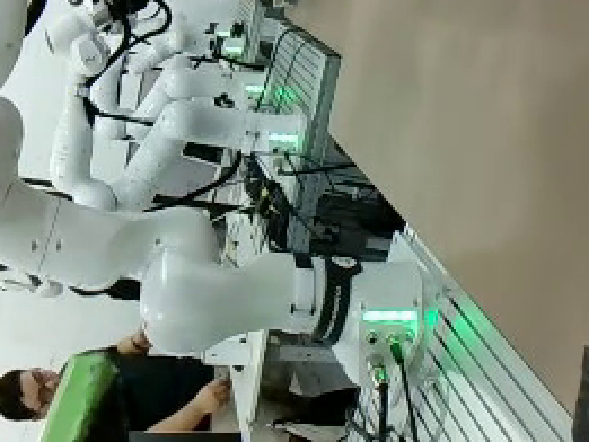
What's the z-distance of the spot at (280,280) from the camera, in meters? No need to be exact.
1.11m
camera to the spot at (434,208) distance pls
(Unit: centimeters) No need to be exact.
80cm
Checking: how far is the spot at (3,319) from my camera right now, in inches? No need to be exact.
193in
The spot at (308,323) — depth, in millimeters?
1132mm
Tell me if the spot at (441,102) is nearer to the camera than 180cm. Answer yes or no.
yes
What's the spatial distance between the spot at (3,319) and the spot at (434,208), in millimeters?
4600mm
